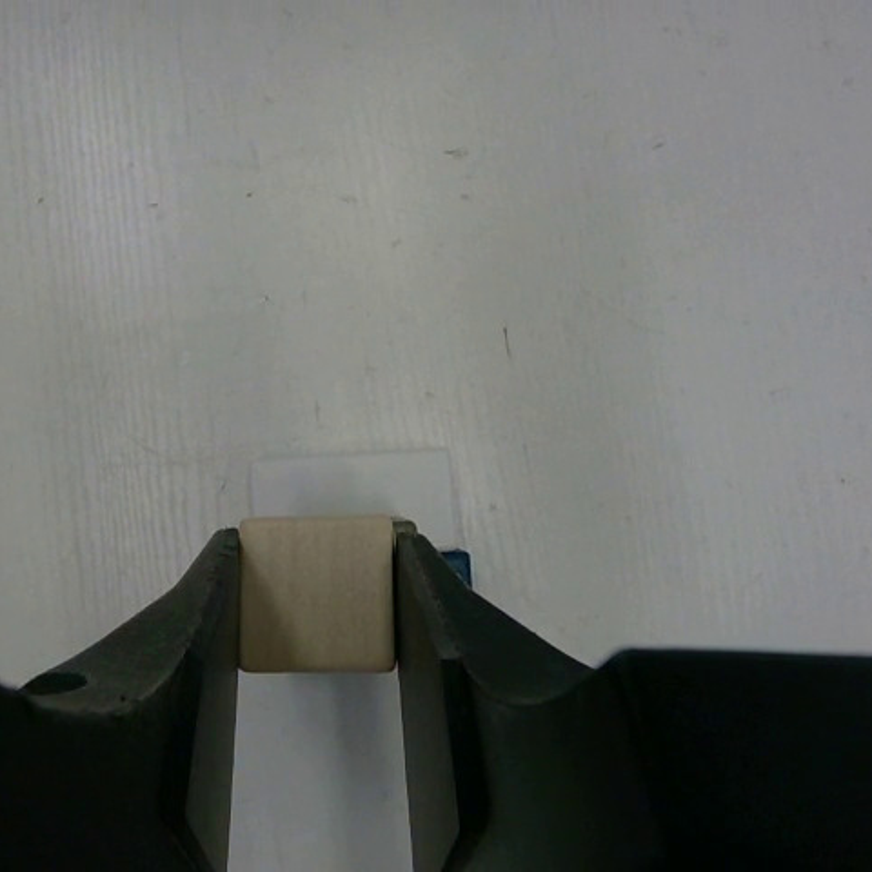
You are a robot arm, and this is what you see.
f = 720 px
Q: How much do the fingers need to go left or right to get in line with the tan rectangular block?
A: Left 2 mm
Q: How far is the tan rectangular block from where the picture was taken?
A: 134 mm
